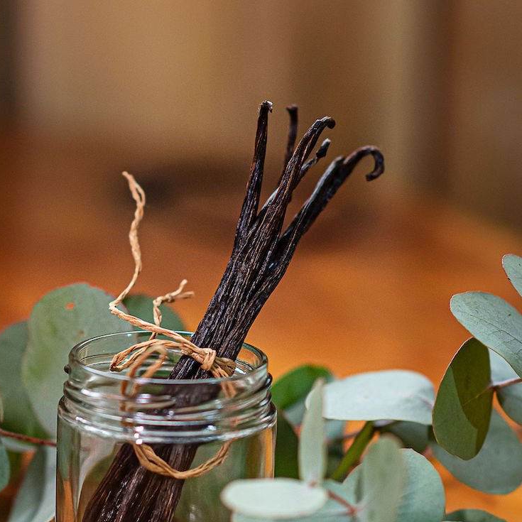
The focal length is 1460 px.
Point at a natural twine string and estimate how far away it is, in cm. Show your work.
Pixel: (161, 351)
Opposite edges: (125, 174), (189, 476)
Size in the image = sqrt((189 - 125)^2 + (476 - 174)^2) = 309 px
Physical size: about 8.9 cm
Distance = focal length * physical size / size in the image = 1460 * 8.9 / 309 = 42.1 cm
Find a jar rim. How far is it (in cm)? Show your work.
Pixel: (161, 381)
Opposite edges: (69, 357), (266, 368)
Size in the image = sqrt((266 - 69)^2 + (368 - 357)^2) = 197 px
Physical size: about 5.6 cm
Distance = focal length * physical size / size in the image = 1460 * 5.6 / 197 = 41.5 cm
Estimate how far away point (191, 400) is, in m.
0.401
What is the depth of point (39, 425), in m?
0.474
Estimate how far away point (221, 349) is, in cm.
42.3
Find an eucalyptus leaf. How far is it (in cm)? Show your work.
Pixel: (58, 341)
Opposite edges: (33, 408), (88, 286)
Size in the image = sqrt((88 - 33)^2 + (408 - 286)^2) = 134 px
Physical size: about 4.2 cm
Distance = focal length * physical size / size in the image = 1460 * 4.2 / 134 = 45.8 cm
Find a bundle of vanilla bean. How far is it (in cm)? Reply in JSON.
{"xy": [221, 329], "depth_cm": 42.3}
